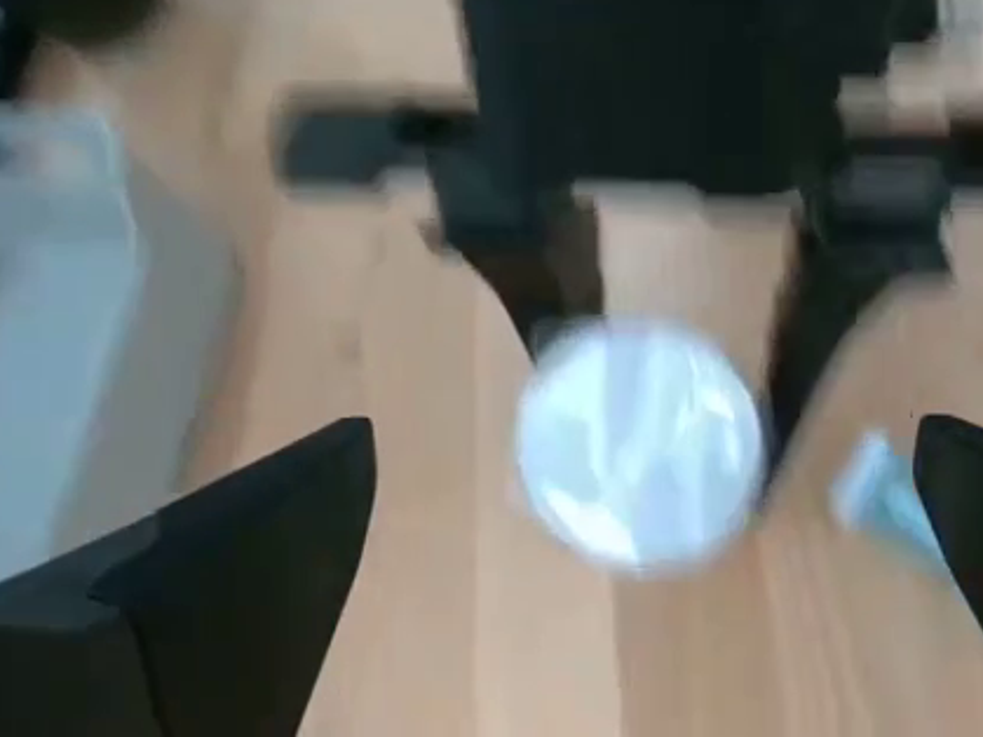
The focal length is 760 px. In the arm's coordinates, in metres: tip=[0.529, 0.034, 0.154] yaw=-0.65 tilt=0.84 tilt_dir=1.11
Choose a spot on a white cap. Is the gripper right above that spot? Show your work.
White cap: pixel (639, 423)
Where the gripper would land: (672, 503)
Offset right in the picture ≈ -0.006 m
Offset up in the picture ≈ 0.014 m
Picture right, in the arm's axes = (cos(yaw), sin(yaw)) = (cos(-0.65), sin(-0.65)) = (0.796, -0.605)
Picture up, in the arm's axes = (-sin(yaw), cos(yaw)) = (0.605, 0.796)
Move = offset right · picture right + offset up · picture up = -0.006 · (0.796, -0.605) + 0.014 · (0.605, 0.796) = (0.004, 0.015) m
Goal = tip + move = (0.529, 0.034) + (0.004, 0.015) = (0.533, 0.049) m
Distance to move = √(0.004² + 0.015²) = 0.016 m
Lined up (within 0.02 m)? 0.016 < 0.02, so yes
